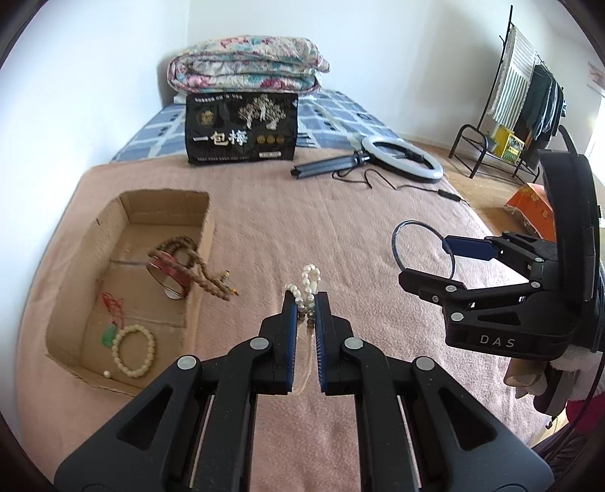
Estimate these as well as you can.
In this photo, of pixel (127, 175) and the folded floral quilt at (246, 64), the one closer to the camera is pixel (127, 175).
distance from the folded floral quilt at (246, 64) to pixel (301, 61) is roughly 24.7 cm
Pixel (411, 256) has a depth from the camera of 34.4 cm.
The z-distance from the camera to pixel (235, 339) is 22.5 cm.
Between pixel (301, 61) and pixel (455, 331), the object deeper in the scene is pixel (301, 61).
